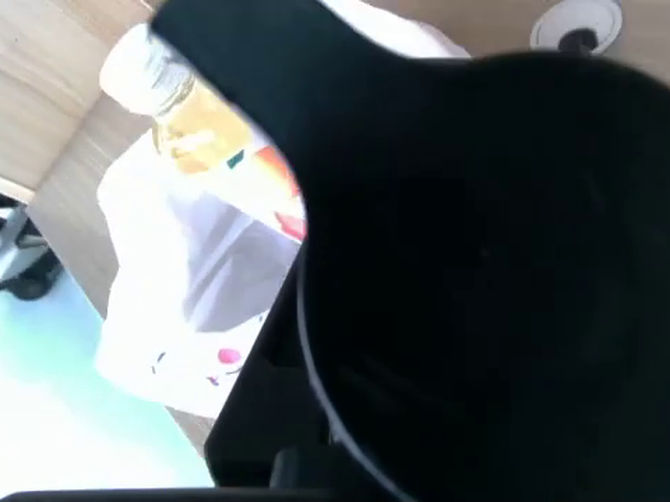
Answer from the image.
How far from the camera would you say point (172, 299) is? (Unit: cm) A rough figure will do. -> approx. 37 centimetres
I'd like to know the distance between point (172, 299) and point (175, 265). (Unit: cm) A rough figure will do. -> approx. 3 centimetres
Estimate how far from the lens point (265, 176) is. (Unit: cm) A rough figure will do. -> approx. 26 centimetres
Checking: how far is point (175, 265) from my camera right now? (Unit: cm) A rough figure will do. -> approx. 39 centimetres
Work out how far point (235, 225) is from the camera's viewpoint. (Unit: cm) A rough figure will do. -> approx. 40 centimetres
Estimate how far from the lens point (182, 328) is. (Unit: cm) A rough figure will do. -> approx. 36 centimetres
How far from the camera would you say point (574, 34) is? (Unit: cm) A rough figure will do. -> approx. 32 centimetres
